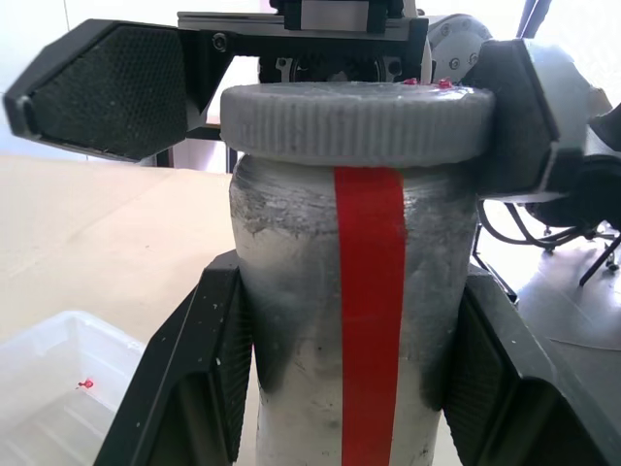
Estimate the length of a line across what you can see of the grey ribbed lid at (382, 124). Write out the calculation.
Actual size ≈ 4.5 cm
Edge pixels: (221, 122), (490, 126)
Size in the image = √((490 - 221)² + (126 - 122)²) = 269 px
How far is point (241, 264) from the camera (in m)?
0.07
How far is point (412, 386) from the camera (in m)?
0.07
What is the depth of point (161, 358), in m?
0.06
